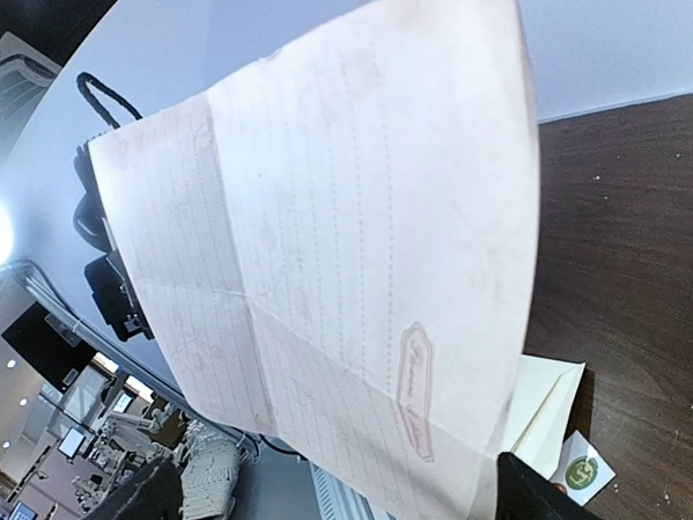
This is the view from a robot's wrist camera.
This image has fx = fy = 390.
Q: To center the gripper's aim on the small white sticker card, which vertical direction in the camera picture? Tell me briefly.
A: Should be down.
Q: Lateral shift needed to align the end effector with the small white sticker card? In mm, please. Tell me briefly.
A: 220 millimeters right, approximately.
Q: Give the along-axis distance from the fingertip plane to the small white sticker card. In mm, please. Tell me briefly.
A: About 108 millimeters.
